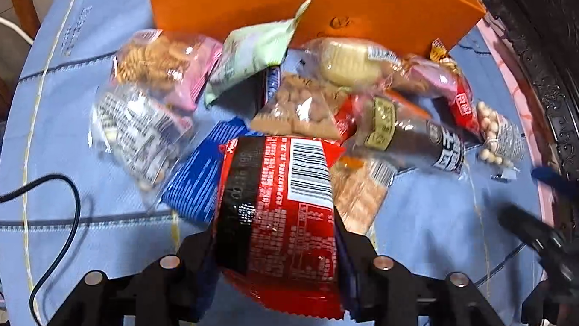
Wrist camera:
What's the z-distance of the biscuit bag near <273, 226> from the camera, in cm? 9.1 centimetres
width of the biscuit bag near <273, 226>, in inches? 1.8 inches
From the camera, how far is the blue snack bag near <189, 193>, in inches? 6.5 inches
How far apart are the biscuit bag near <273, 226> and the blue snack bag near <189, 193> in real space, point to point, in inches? 3.6 inches
